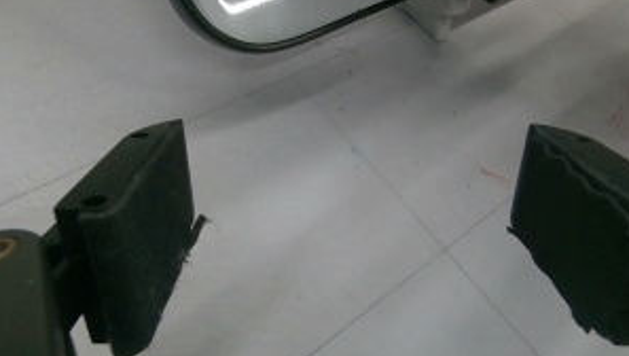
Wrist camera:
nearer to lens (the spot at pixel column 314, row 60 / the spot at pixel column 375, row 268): the spot at pixel column 375, row 268
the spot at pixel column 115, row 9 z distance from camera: 0.199 m
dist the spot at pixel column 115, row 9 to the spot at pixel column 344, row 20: 0.099 m
